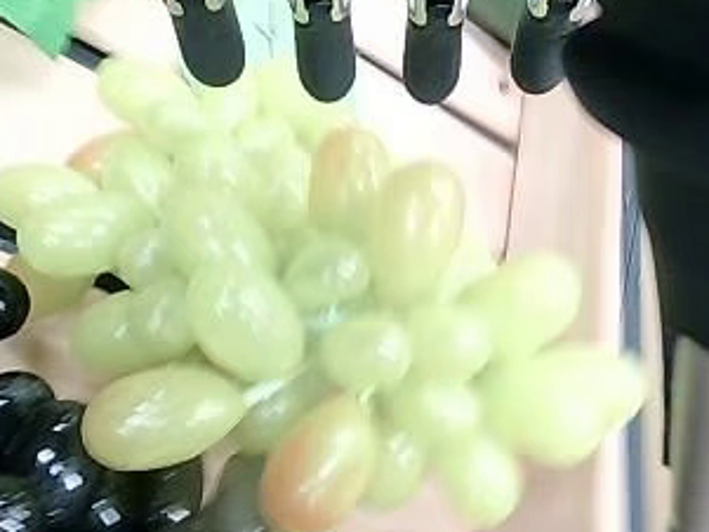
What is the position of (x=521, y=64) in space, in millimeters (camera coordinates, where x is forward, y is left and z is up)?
(168, -38, 46)

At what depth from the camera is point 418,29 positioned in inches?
6.61

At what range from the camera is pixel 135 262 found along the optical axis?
194 millimetres

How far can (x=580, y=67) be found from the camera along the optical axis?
0.064 metres

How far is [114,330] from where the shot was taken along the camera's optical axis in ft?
0.623

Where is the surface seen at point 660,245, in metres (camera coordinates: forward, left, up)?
(0.068, -0.029, 0.002)

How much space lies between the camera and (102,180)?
0.679 feet

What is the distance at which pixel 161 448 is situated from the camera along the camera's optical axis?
0.166m

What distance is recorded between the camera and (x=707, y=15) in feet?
0.172

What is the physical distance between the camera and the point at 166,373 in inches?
6.88

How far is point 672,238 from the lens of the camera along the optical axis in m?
0.065

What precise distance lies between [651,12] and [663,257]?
2.3 cm

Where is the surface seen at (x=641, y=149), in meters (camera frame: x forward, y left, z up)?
(0.063, -0.025, 0.010)
